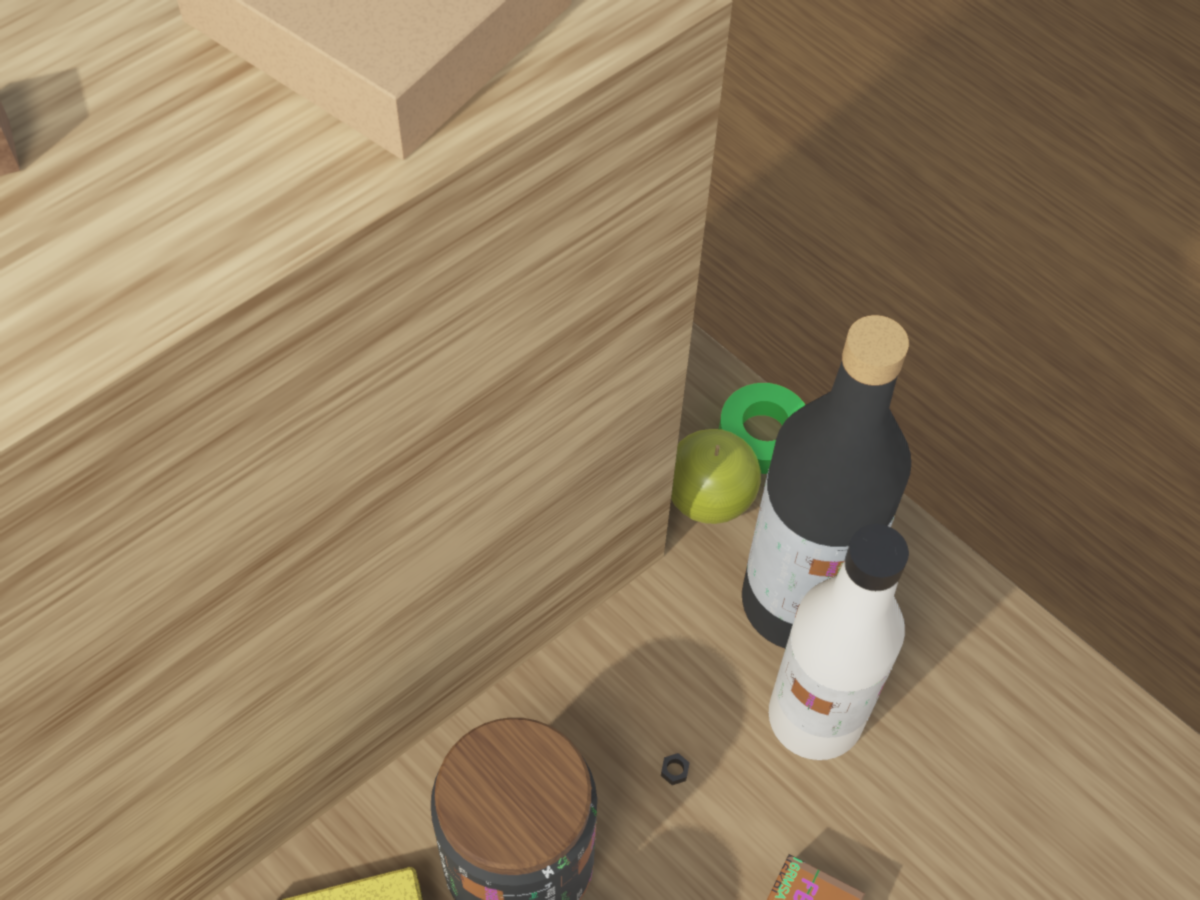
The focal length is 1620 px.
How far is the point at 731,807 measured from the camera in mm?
986

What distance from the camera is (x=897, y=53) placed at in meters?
2.417

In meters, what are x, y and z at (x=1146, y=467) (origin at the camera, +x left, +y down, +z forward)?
(-0.698, 0.022, 2.071)

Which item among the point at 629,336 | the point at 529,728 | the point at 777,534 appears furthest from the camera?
the point at 777,534

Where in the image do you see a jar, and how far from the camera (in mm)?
[515, 814], 846 mm

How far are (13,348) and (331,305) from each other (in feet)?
0.370

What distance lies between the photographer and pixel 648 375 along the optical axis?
0.841 meters

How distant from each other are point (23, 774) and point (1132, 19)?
7.238 ft

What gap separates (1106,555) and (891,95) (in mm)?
773

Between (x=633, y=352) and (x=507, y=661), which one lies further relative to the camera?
(x=507, y=661)

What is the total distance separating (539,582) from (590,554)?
0.135 ft

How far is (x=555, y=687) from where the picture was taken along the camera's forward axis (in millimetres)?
1022

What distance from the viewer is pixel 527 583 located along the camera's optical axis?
93.5 cm

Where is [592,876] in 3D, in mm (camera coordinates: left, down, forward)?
(4, 253, 963)

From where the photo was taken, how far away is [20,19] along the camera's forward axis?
2.050 feet

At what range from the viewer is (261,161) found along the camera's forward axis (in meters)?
0.593

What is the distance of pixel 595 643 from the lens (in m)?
1.037

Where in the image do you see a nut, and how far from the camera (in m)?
(676, 760), 0.994 m

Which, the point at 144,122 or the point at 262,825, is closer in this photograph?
the point at 144,122
